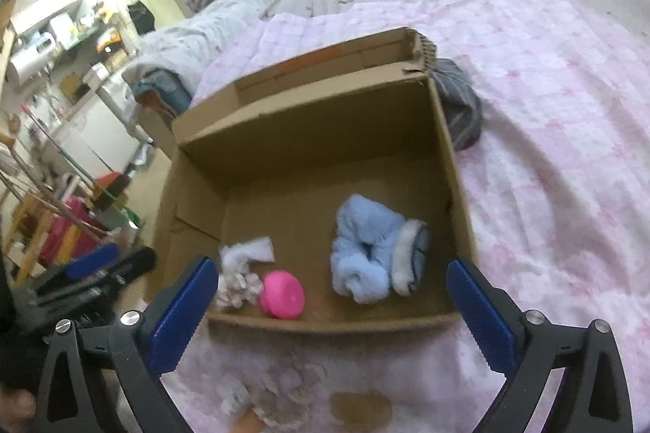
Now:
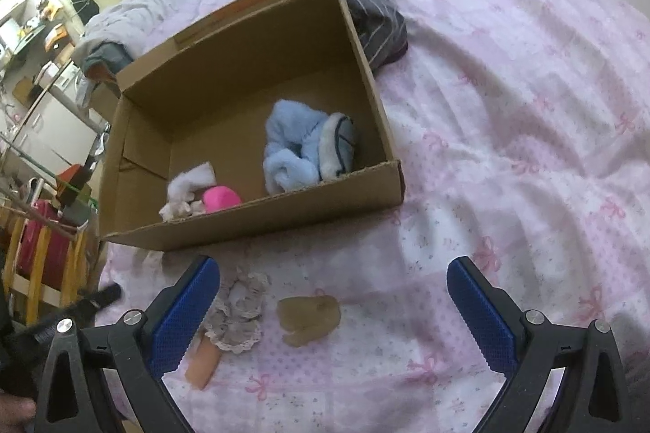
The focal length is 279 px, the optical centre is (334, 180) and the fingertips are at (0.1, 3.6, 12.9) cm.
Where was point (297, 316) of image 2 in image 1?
[348, 408]
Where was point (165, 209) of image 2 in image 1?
[220, 283]
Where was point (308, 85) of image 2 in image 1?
[381, 171]
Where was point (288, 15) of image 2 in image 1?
[372, 98]
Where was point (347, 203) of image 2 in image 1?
[418, 323]
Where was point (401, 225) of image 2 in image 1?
[462, 339]
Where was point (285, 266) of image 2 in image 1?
[344, 363]
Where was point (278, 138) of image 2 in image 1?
[349, 234]
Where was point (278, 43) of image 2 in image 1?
[357, 127]
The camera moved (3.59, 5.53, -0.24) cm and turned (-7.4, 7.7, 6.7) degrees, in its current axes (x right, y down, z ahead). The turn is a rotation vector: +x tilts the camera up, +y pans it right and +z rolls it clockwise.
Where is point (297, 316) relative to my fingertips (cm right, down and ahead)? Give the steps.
Same point in image 1: (348, 408)
Lens distortion: too large to triangulate
Depth ~ 19.2 cm
Right of the camera ~ -2.8 cm
Down from the camera ~ 10.3 cm
From the fingertips = (right, down, depth) - fingertips = (-2.8, 10.3, 19.2) - (0.1, 3.6, 12.9) = (-2.9, 6.7, 6.3) cm
Between the fingers? no
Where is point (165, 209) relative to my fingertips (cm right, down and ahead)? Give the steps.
Same point in image 1: (220, 283)
Lens distortion: too large to triangulate
Depth ~ 25.0 cm
Right of the camera ~ -17.5 cm
Down from the camera ~ 3.0 cm
From the fingertips = (right, down, depth) - fingertips = (-17.5, 3.0, 25.0) - (0.1, 3.6, 12.9) = (-17.6, -0.6, 12.1) cm
Between the fingers? no
